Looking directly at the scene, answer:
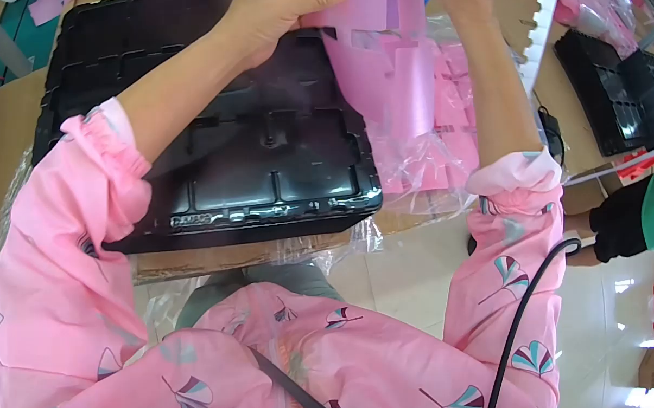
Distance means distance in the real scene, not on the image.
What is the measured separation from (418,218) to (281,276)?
27.2 cm

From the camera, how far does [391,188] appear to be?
38.2cm

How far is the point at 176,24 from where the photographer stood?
35.3 centimetres

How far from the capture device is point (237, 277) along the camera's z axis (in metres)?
0.605

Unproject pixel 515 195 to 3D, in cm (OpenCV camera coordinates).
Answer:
(16.1, -0.6, 24.9)

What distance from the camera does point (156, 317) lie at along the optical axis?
3.325 feet

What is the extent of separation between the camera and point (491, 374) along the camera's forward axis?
19.0 centimetres

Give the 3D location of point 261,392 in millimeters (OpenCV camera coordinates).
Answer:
(-44, 145, 221)

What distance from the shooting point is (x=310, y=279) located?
61.5 centimetres

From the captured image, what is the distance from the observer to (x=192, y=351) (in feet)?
0.783

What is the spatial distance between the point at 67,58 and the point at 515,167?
49.2 centimetres

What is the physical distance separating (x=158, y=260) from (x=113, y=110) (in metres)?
0.250

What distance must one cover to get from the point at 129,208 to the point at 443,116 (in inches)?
17.86

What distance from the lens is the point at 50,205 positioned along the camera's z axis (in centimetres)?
16.4

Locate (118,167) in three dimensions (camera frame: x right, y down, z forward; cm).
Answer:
(-14.0, -2.5, 19.2)

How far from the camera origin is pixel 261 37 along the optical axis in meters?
0.216
